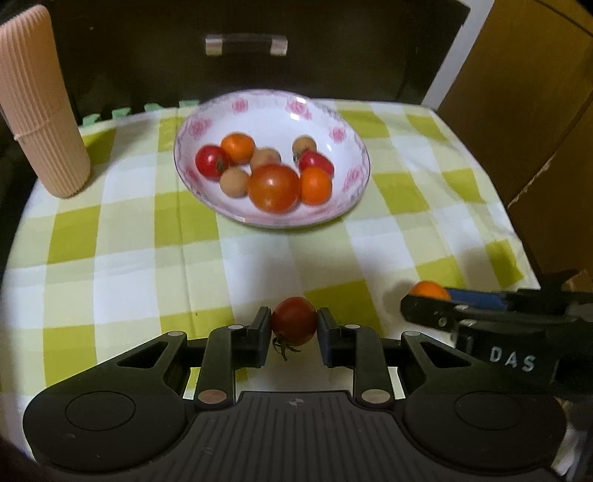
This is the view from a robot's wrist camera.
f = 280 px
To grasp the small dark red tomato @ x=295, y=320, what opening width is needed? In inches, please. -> My estimate is 1.0 inches.
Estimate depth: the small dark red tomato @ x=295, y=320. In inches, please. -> Looks like 5.7 inches.
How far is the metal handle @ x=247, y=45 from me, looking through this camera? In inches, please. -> Somewhere near 9.4 inches.
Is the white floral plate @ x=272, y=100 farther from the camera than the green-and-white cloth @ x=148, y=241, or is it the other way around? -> The white floral plate is the farther one.
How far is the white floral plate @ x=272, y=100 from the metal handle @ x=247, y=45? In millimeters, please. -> Close to 75 millimeters.
